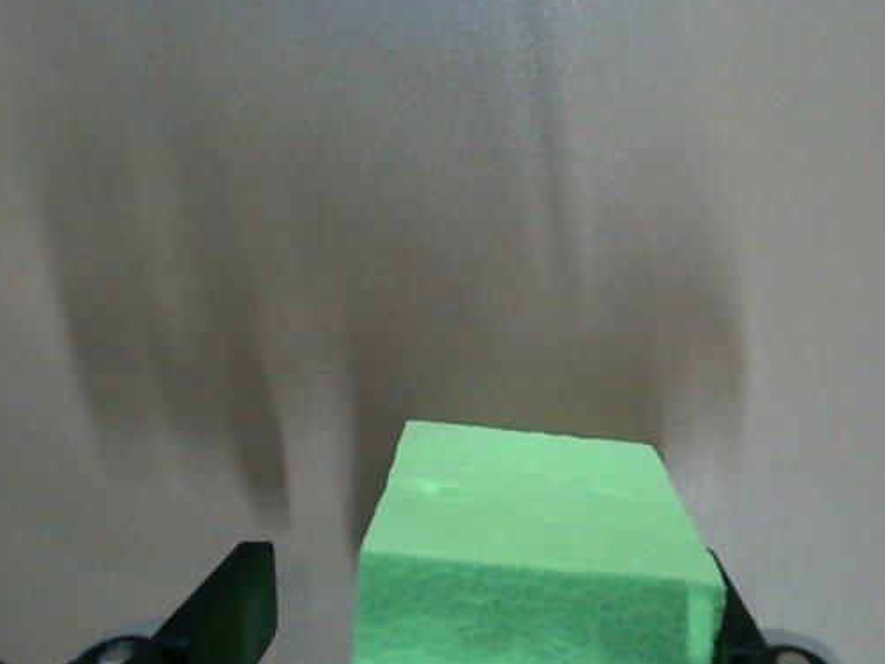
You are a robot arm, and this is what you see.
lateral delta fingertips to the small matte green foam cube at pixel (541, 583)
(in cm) Looks like 1.4 centimeters to the right.
